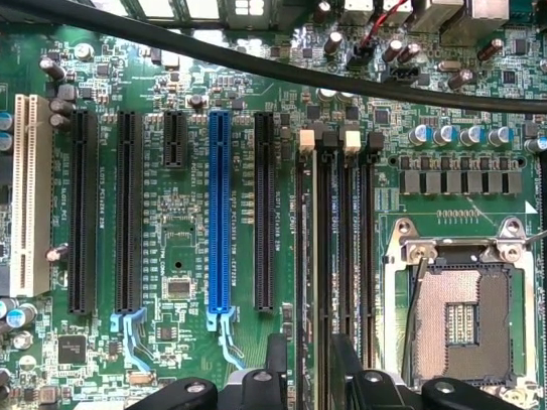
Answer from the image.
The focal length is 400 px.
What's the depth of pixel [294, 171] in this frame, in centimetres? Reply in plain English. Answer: Roughly 19.0 cm.
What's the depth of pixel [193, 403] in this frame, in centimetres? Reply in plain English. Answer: Roughly 8.4 cm.
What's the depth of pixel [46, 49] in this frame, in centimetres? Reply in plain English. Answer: Roughly 18.5 cm.
